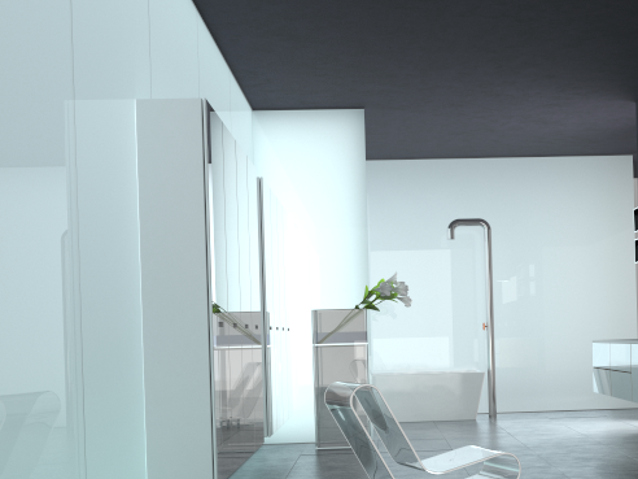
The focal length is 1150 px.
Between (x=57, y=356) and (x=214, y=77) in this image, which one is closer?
(x=57, y=356)

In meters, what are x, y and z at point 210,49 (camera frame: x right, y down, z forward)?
(-0.90, -1.58, 10.05)

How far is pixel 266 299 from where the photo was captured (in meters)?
9.92

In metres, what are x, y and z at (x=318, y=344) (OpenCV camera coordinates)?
(-0.01, 1.12, 12.26)

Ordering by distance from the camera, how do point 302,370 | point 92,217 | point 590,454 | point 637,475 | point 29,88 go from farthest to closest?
point 302,370
point 590,454
point 637,475
point 92,217
point 29,88

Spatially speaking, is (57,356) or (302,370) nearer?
(57,356)

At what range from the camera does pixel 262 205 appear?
996 centimetres

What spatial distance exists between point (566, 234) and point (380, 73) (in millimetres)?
6267

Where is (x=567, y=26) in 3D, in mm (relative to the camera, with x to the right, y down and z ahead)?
(2122, -1815, 9854)

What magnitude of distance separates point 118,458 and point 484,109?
27.9ft

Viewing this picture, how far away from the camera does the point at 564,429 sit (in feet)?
44.5

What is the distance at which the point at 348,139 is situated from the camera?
13.2 meters

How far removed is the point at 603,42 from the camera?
10.4 m

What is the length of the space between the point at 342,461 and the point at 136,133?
17.0 feet

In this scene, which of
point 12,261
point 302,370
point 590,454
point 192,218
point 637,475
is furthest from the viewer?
point 302,370

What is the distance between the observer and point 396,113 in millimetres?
13625

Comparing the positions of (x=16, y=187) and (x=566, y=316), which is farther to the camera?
(x=566, y=316)

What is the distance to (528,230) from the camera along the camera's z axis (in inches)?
664

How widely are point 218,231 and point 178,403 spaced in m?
1.08

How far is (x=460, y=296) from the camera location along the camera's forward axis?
55.2 ft

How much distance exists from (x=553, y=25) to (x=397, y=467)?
4100mm

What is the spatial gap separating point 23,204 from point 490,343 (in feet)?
39.7

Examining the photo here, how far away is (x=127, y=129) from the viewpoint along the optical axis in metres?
6.52
